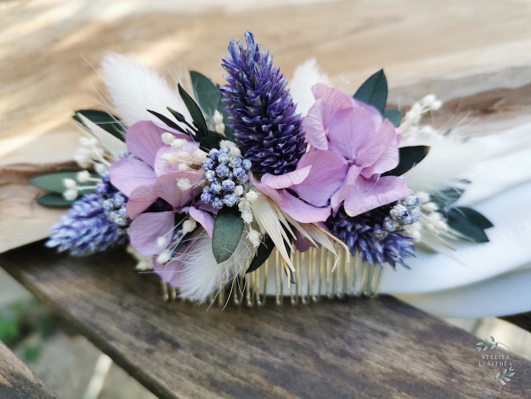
Q1. depth from camera for the pink-purple hydrangea flower at pixel (158,184)
Use cm. Return JSON.
A1. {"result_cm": 14}

Q2. Which has the lower depth value, the dark green eucalyptus leaf at pixel (57,181) or the white bunny tail grass at pixel (138,90)? Return JSON.
A2. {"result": "white bunny tail grass"}

Q3. How far into the scene is the floral hair comb, counting from the camera, in cm? Return JSON.
A3. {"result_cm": 14}

Q4. Tell me how far into the scene the white baby's breath sprig at pixel (416,117) sits, measured from the camera. Use cm. Return JSON.
A4. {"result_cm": 16}

Q5. Find out if pixel (30,162) is farther than 40 cm from the camera
Return JSON.
A5. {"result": false}

